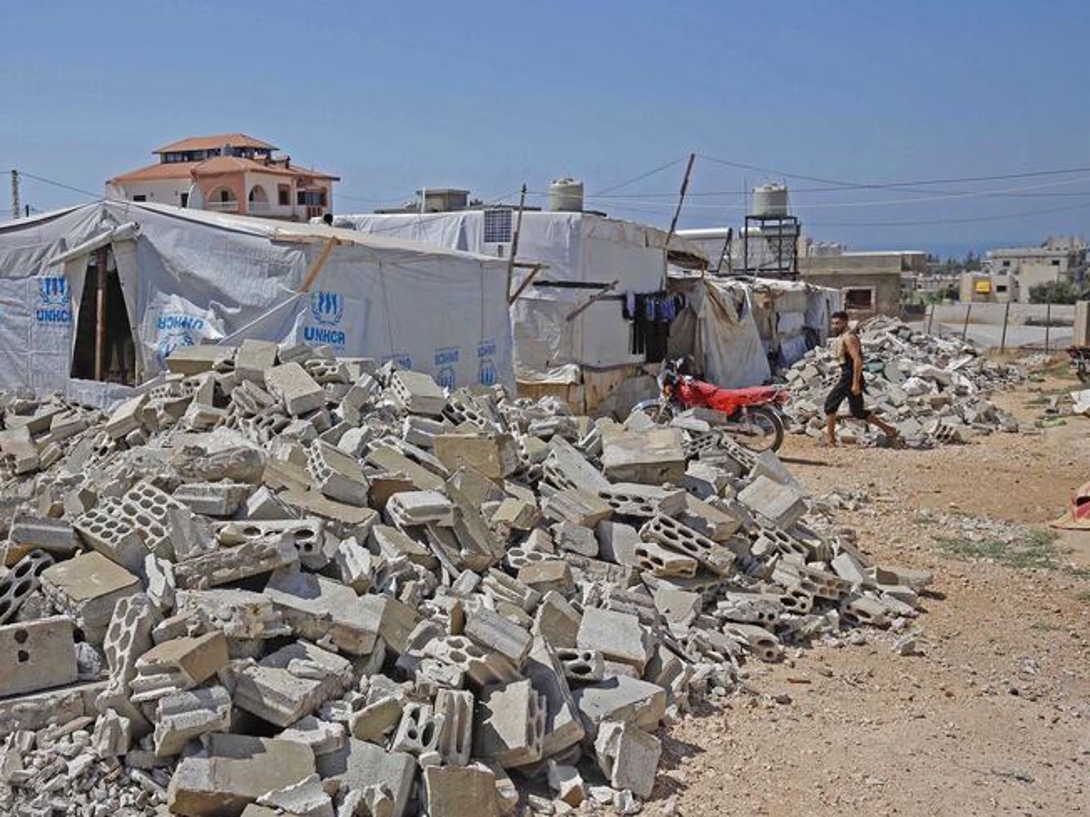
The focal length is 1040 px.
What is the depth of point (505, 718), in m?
4.00
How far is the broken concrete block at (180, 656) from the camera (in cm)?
369.7
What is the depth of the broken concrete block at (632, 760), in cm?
412.1
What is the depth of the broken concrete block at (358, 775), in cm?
369.5
